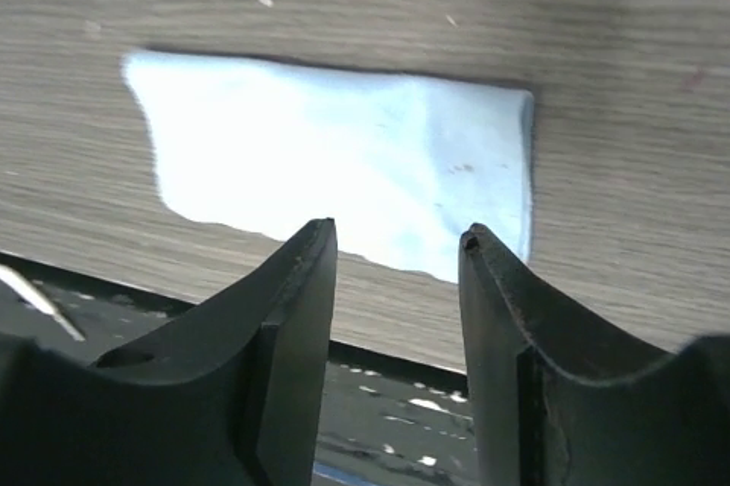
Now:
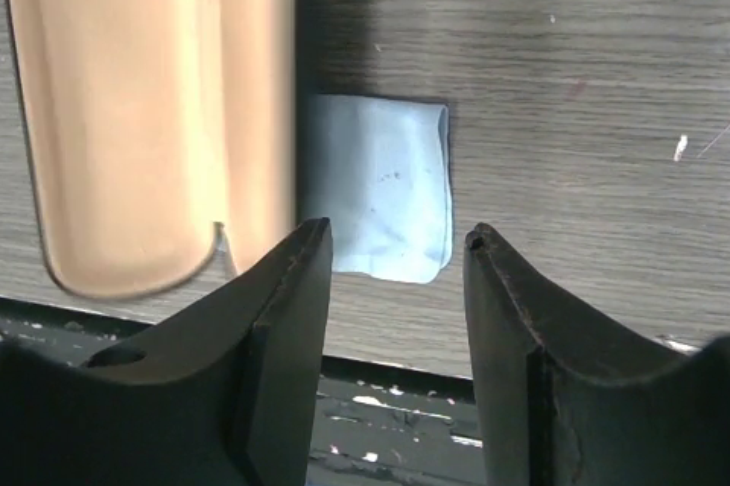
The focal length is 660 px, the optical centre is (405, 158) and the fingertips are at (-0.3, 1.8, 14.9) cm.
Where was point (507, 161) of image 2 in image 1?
[601, 159]
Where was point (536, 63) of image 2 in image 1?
[645, 45]
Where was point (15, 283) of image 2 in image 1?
[64, 253]
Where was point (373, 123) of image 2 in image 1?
[441, 108]
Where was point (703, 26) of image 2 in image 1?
out of view
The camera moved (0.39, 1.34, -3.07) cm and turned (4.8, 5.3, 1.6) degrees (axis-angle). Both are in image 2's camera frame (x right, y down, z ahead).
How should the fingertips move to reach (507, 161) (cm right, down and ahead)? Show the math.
Match in image 1: (601, 159)
Lens distortion: small
Without the rotation = (601, 159) rotated by (-4.8, -5.3, -1.6) degrees = (537, 209)
Parallax in y = 209 − 161 = 48 px
Pixels from centre = 209 − 158 = 51 px
Depth = (focal length × move down − pixels from centre × move ahead) / parallax = (660 × 1.34 − 51 × (-3.07)) / 48 = (884.4 − (-156.57)) / 48 = 1040.97 / 48 = 21.7 cm
Right of the camera = (x − centre x) × depth / focal length = (507 − 405) × 21.7 / 660 = 3.4 cm
Down from the camera = (y − centre y) × depth / focal length = (161 − 158) × 21.7 / 660 = 0.1 cm
Offset = (right, down, depth) − fingertips = (3.4, 0.1, 21.7) − (-0.3, 1.8, 14.9) = (3.7, -1.7, 6.8) cm
Would the fingertips close on that exact spot? no
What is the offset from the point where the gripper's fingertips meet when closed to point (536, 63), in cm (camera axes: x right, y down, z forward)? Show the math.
Match in image 1: (645, 45)
Lens distortion: small
Without the rotation = (645, 45) rotated by (-4.8, -5.3, -1.6) degrees = (573, 98)
Parallax in x = 573 − 536 = 37 px
Pixels from centre = 573 − 405 = 168 px
Depth = (focal length × move right − pixels from centre × move ahead) / parallax = (660 × 0.39 − 168 × (-3.07)) / 37 = (257.4 − (-515.76)) / 37 = 773.16 / 37 = 20.9 cm
Right of the camera = (x − centre x) × depth / focal length = (536 − 405) × 20.9 / 660 = 4.1 cm
Down from the camera = (y − centre y) × depth / focal length = (63 − 158) × 20.9 / 660 = -3.0 cm
Offset = (right, down, depth) − fingertips = (4.1, -3.0, 20.9) − (-0.3, 1.8, 14.9) = (4.4, -4.8, 6.0) cm
Would the fingertips close on that exact spot? no
